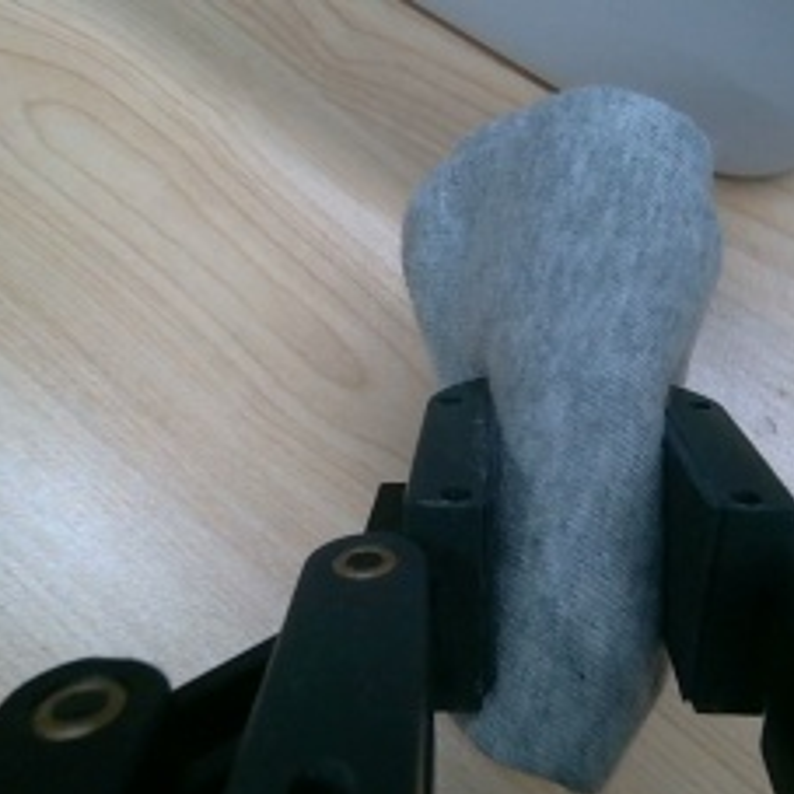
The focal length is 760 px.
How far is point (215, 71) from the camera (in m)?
0.177
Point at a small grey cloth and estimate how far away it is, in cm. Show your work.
Location: (561, 225)
Endpoints: (491, 754), (584, 89)
Span in the image = √((584 - 491)² + (754 - 89)²) = 671 px
Real span ≈ 8.0 cm
Depth = focal length × real span / span in the image = 760 × 8.0 / 671 = 9.1 cm
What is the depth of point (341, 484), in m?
0.157
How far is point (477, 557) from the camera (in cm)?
7.7
